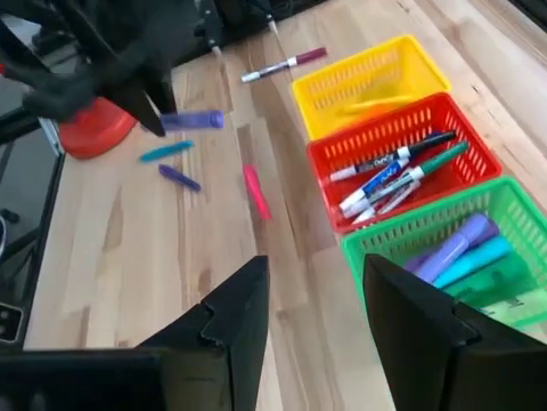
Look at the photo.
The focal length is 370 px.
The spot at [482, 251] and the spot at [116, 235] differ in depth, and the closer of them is the spot at [482, 251].
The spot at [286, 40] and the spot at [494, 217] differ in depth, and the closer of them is the spot at [494, 217].
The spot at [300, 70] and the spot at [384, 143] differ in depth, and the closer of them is the spot at [384, 143].
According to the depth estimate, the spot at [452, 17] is 501 mm from the camera.
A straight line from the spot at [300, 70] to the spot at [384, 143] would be 221 mm long.
